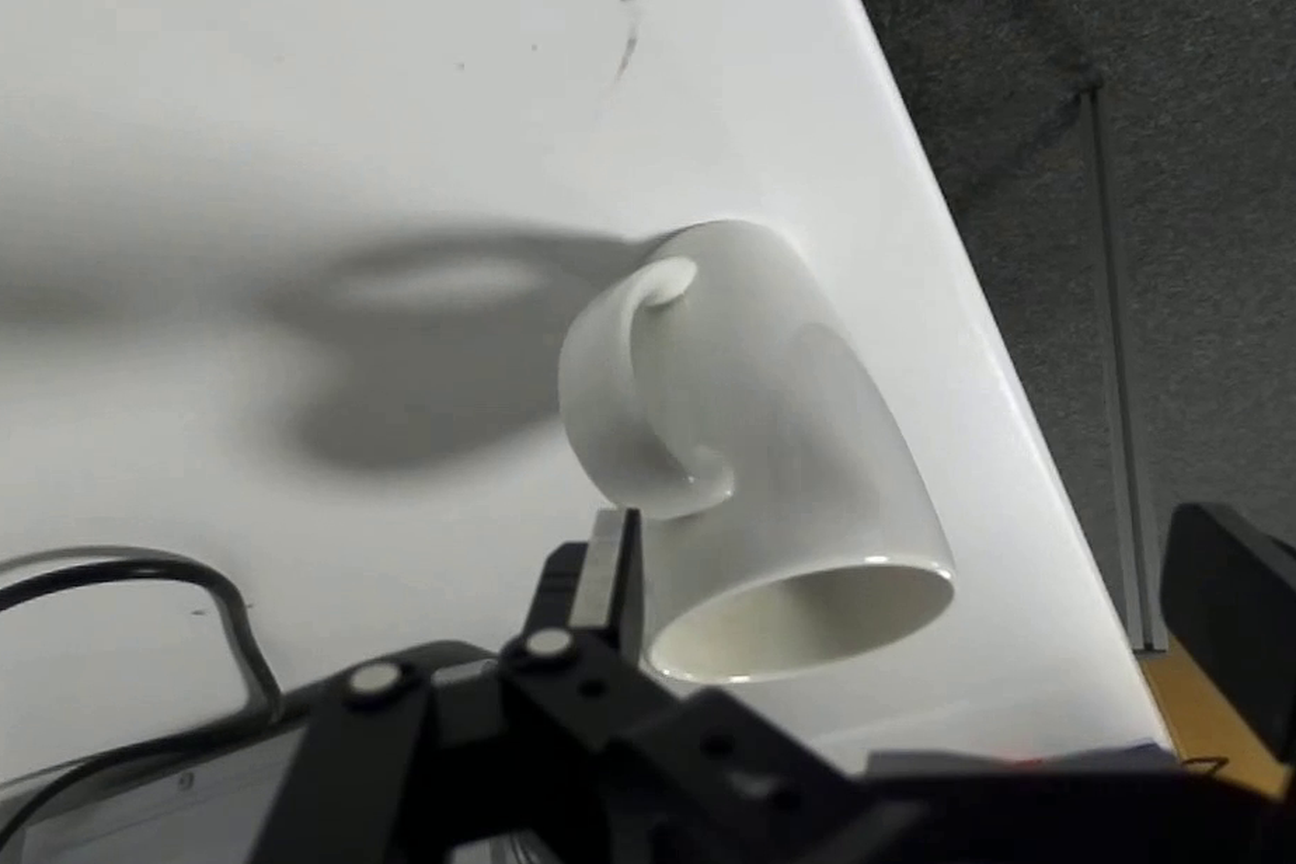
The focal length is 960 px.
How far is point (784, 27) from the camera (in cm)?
20.1
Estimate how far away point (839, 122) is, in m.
0.225
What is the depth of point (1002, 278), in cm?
181.7
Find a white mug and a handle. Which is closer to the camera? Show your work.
White mug: pixel (725, 414), depth ~ 20.4 cm
Handle: pixel (657, 481), depth ~ 17.7 cm
Depths: 17.7 < 20.4
Closer: handle
